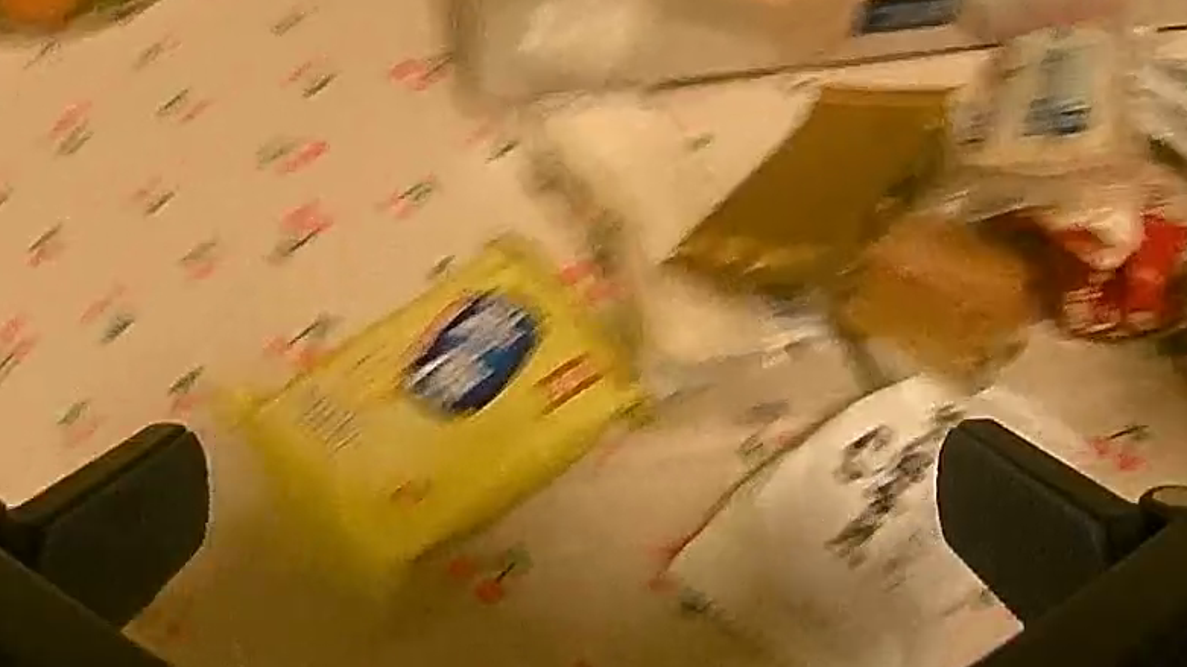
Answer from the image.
The maximum extent of the yellow biscuit packet at pixel (x=441, y=415) is roughly 8.0 cm.
The scene depth at the yellow biscuit packet at pixel (x=441, y=415) is 23.6 cm.
